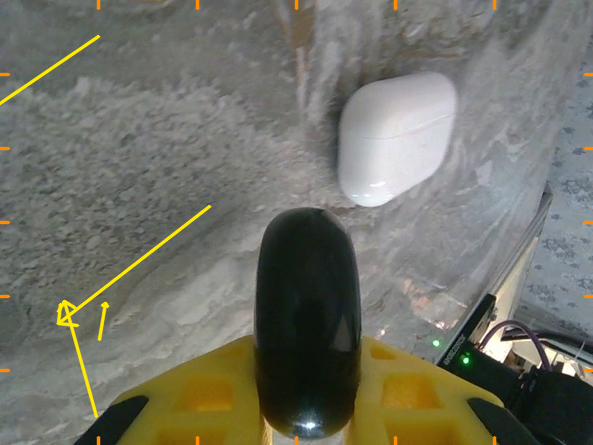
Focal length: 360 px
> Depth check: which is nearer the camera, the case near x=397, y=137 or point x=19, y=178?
point x=19, y=178
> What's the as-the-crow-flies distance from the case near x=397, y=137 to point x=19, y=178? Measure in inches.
4.0 inches
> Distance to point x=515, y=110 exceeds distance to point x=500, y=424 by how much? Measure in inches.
8.4 inches
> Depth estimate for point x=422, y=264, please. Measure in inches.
9.5 inches
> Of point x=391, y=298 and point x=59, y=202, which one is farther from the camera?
point x=391, y=298
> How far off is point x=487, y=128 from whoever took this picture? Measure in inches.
9.5 inches
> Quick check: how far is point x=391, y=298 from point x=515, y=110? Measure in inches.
6.8 inches
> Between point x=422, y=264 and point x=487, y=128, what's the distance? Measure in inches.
4.0 inches
